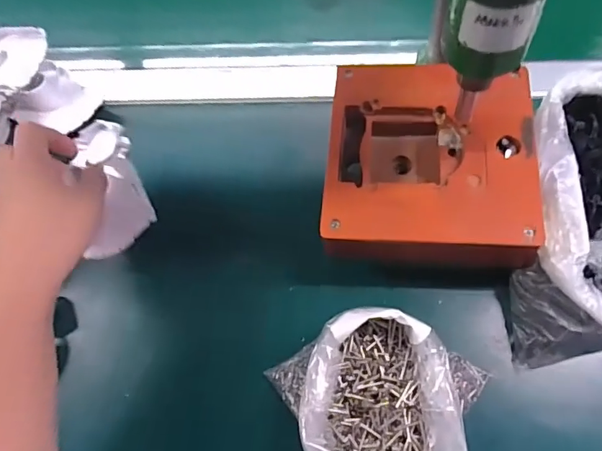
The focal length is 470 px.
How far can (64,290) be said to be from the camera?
1.332 feet

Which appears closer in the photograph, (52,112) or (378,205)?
(378,205)

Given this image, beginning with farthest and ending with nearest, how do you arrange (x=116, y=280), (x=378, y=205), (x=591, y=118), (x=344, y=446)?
(x=116, y=280), (x=591, y=118), (x=378, y=205), (x=344, y=446)

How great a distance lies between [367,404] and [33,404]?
199 millimetres

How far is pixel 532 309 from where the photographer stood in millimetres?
318

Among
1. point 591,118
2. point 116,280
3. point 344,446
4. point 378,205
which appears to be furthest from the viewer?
point 116,280

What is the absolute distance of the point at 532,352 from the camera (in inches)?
12.72

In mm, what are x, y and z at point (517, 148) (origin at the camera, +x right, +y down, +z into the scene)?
(159, -56, 323)

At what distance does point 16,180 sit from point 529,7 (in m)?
0.307

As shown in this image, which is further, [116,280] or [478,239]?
[116,280]

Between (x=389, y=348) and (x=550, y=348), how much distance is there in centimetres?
11.7

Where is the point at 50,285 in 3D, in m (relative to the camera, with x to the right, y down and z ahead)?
(-0.154, 0.037, 0.316)

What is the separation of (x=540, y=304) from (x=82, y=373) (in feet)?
1.167

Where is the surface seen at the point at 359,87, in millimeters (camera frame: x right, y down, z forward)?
(48, -108, 362)

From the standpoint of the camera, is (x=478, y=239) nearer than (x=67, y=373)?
Yes

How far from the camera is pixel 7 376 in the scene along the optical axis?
0.291m

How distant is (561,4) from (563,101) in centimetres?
81.5

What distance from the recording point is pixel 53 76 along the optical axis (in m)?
0.489

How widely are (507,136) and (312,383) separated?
22.1 centimetres

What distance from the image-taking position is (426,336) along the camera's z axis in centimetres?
29.5

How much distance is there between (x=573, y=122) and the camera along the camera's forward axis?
0.364m

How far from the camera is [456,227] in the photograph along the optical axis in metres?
0.316

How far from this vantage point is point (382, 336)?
0.317m
